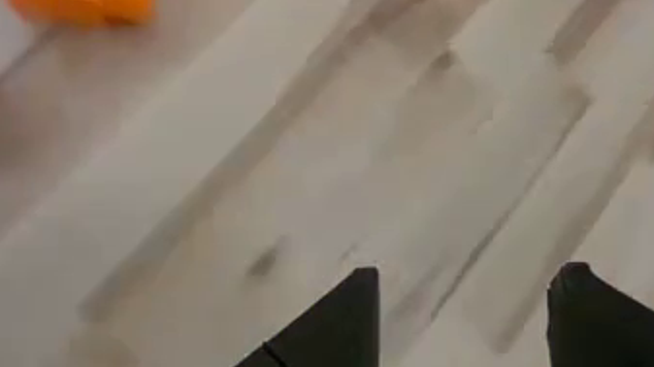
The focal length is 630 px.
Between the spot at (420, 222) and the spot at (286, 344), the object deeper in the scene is the spot at (420, 222).
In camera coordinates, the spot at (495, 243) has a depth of 334 mm.
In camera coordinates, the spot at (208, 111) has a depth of 313 mm.
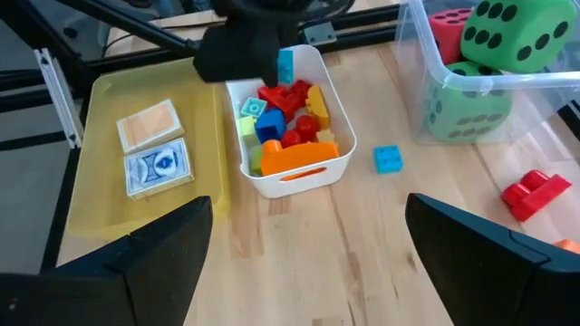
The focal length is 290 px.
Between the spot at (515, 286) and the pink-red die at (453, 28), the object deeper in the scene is the pink-red die at (453, 28).
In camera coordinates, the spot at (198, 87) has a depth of 502 mm.
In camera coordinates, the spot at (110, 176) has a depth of 426 mm.
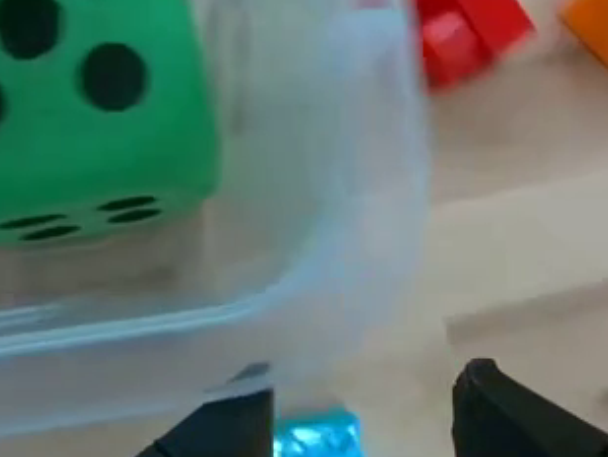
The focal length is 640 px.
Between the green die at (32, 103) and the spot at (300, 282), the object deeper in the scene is the spot at (300, 282).
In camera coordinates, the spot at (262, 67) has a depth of 201 mm.
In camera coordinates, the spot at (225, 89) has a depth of 199 mm.
